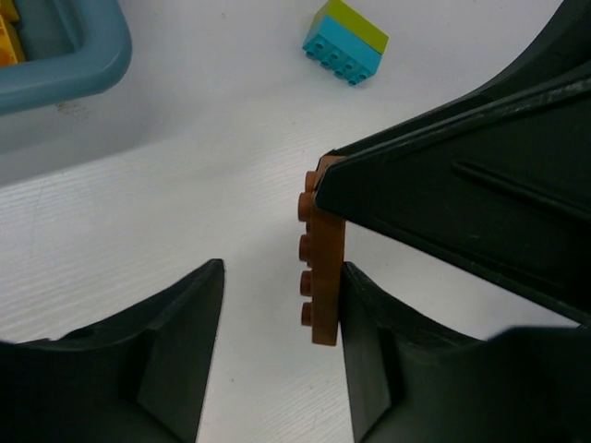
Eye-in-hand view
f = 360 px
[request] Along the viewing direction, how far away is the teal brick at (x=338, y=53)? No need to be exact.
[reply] 31 centimeters
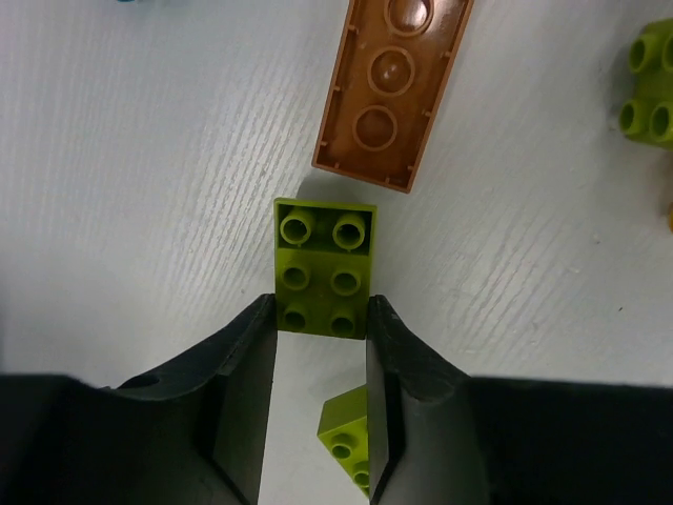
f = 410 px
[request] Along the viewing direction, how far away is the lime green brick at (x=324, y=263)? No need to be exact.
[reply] 13 centimeters
